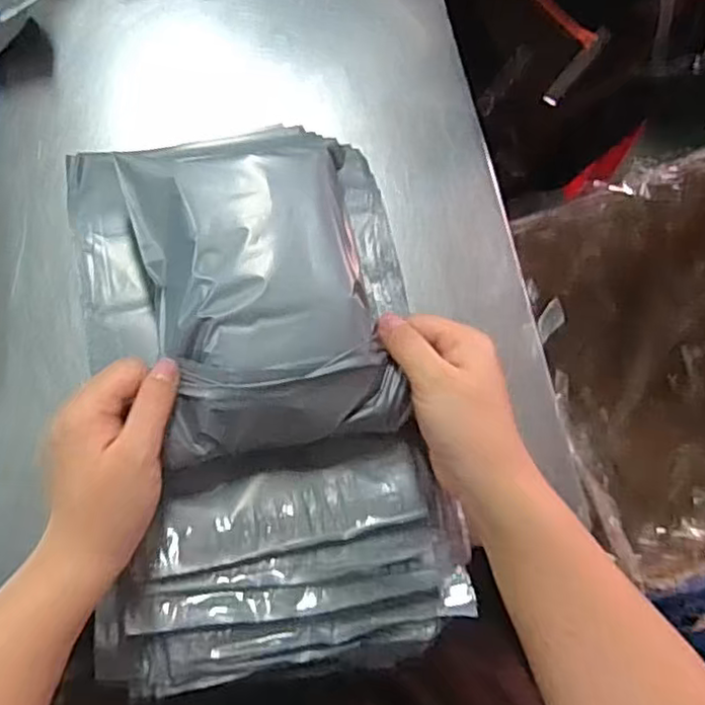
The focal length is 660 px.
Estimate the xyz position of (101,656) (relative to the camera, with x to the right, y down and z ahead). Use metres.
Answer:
(-0.149, 0.176, 0.409)

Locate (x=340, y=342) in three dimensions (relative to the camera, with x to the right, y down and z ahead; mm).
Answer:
(-8, -7, 375)

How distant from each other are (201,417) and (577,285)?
0.855 metres

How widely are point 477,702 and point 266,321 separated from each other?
36.8 centimetres

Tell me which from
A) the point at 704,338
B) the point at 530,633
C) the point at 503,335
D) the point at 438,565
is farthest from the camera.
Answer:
the point at 704,338

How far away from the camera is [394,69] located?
1.828ft

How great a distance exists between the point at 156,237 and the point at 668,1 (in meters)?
0.562

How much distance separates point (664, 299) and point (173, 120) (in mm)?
834

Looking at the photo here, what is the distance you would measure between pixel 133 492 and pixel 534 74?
572 mm

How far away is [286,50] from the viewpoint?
552 mm

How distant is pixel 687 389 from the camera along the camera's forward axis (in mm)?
1143

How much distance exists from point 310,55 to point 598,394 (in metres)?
0.854

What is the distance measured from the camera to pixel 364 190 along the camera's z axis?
18.82 inches

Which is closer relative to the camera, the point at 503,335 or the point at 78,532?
the point at 78,532

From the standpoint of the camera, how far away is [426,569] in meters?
0.418

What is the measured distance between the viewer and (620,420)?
3.932 feet

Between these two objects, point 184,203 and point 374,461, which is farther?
point 374,461

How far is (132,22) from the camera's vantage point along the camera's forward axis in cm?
53.5

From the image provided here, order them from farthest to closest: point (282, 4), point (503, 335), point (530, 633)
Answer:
point (282, 4)
point (503, 335)
point (530, 633)

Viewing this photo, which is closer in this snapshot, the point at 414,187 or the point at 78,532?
the point at 78,532

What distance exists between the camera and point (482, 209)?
0.530m

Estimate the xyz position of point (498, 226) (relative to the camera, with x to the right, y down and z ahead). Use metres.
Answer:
(0.115, -0.102, 0.528)

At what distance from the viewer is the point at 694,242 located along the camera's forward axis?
97.2cm
